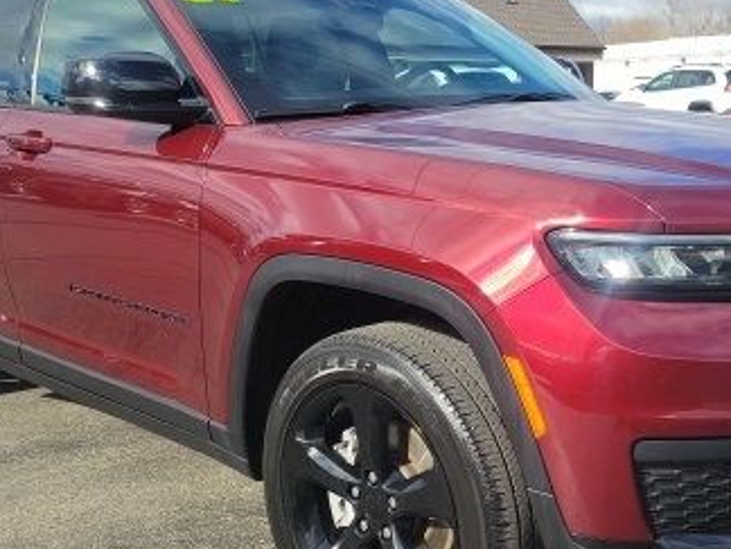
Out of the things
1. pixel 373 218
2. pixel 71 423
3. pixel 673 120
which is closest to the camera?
pixel 373 218

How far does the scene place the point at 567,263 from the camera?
7.76 feet

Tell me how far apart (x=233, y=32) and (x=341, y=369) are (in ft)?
4.08

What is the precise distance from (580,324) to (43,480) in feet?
8.39

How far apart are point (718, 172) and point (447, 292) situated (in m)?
0.65

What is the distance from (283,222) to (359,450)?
23.2 inches

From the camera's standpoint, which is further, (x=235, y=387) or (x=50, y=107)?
(x=50, y=107)

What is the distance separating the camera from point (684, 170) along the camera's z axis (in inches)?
99.7

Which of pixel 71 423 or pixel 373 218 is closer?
pixel 373 218

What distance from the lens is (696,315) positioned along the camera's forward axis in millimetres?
2315

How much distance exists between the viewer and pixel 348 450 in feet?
9.60

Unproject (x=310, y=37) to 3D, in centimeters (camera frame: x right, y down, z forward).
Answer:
(-17, -75, 364)

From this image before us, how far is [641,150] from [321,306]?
3.15 ft

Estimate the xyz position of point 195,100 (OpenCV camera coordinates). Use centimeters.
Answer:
(-48, -49, 328)

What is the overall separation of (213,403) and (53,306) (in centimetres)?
87

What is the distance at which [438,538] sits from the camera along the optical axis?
279 cm

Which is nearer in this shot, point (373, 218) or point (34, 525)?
point (373, 218)

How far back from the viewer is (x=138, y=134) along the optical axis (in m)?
3.42

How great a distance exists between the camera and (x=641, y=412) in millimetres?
2297

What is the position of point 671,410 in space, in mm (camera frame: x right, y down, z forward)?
(605, 267, 2298)

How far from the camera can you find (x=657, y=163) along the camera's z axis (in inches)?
102

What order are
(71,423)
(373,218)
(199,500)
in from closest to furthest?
(373,218)
(199,500)
(71,423)

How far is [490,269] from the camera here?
2452 millimetres
